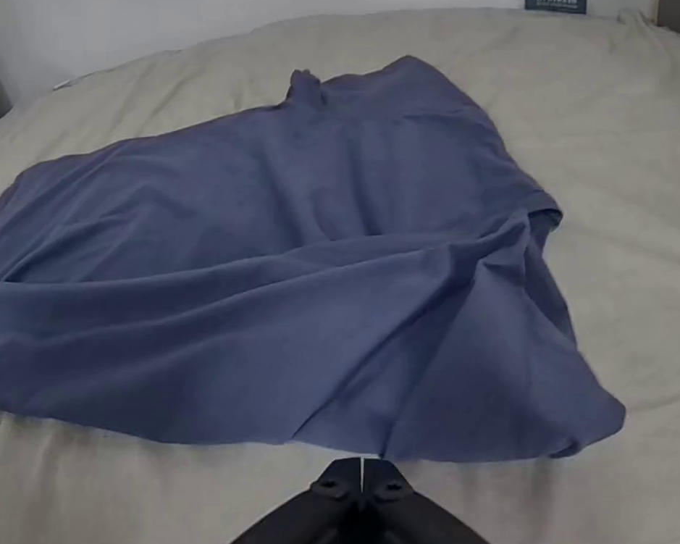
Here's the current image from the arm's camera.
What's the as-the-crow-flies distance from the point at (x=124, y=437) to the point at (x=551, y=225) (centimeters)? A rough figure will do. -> 30
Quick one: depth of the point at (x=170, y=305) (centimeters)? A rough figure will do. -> 23
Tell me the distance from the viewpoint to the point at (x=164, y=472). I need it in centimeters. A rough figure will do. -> 19
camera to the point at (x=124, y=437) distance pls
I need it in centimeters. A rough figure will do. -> 20
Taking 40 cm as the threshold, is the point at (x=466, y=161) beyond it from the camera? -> no
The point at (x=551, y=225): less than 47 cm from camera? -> yes
